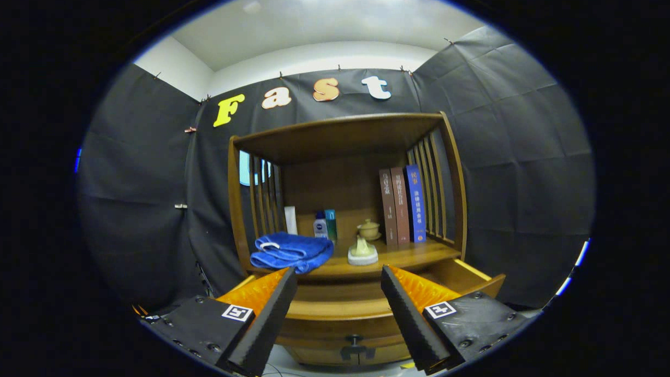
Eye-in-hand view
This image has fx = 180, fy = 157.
Input: I'd like to know the distance between the worktop at <416, 255> and the white tube at <290, 220>. Reply in plain English.
Output: I get 45.9 centimetres.
Input: Say how far the small white bottle at <320, 225> is from the pulled-out drawer at <340, 308>. Reply in plain English.
Output: Best guess: 37.7 centimetres.
Input: What's the distance from my viewpoint to the blue towel at <291, 252>? Reply in plain English.
Output: Depth: 40.1 centimetres.
Input: Does the camera see the white tube at <290, 220> at a greater distance than the worktop at <416, 255>? Reply YES or NO.
Output: YES
Input: what depth is the pulled-out drawer at <340, 308> at
Reply in plain English.
Output: About 32.0 centimetres from the camera.
Input: Find the real distance, not the image one, between the blue towel at <291, 252> and the surface at <187, 212>. Reply in plain English.
Output: roughly 122.2 centimetres
